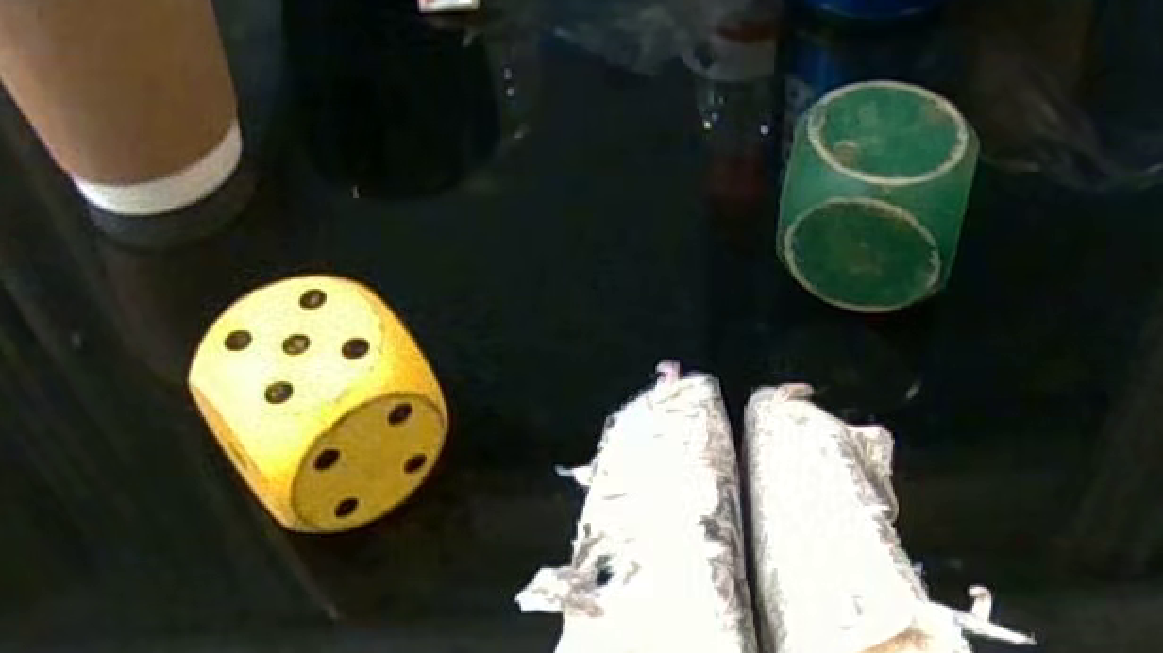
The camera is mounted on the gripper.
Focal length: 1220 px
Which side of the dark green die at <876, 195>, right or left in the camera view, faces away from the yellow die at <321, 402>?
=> right
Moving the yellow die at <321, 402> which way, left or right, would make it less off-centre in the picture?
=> right
